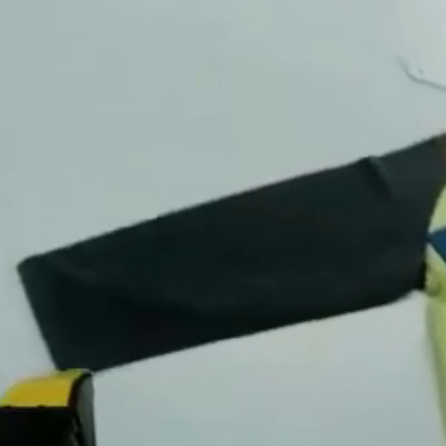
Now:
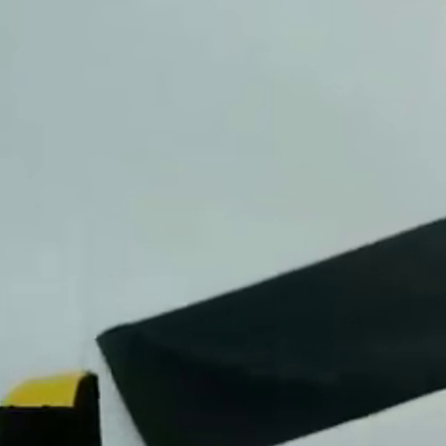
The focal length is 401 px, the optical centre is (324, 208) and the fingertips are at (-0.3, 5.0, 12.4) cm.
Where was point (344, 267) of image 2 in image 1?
[231, 208]
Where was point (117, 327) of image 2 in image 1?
[33, 257]
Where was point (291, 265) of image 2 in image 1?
[184, 204]
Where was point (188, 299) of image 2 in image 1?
[92, 232]
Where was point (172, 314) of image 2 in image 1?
[78, 246]
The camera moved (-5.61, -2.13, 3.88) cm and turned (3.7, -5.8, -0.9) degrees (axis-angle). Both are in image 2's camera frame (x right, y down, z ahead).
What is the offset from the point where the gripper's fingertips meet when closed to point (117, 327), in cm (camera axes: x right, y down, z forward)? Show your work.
In image 1: (33, 257)
Lens distortion: too large to triangulate
Depth ≈ 19.5 cm
Right of the camera ≈ -11.6 cm
Down from the camera ≈ 6.7 cm
Offset = (right, down, depth) − fingertips = (-11.6, 6.7, 19.5) − (-0.3, 5.0, 12.4) = (-11.3, 1.7, 7.1) cm
Between the fingers? no
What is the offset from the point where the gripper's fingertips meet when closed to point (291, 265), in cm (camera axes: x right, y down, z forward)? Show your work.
In image 1: (184, 204)
Lens distortion: too large to triangulate
Depth ≈ 26.2 cm
Right of the camera = (x − centre x) × depth ÷ focal length = (291 − 324) × 26.2 ÷ 401 = -2.2 cm
Down from the camera = (y − centre y) × depth ÷ focal length = (265 − 208) × 26.2 ÷ 401 = 3.7 cm
Offset = (right, down, depth) − fingertips = (-2.2, 3.7, 26.2) − (-0.3, 5.0, 12.4) = (-1.9, -1.3, 13.8) cm
Between the fingers? no
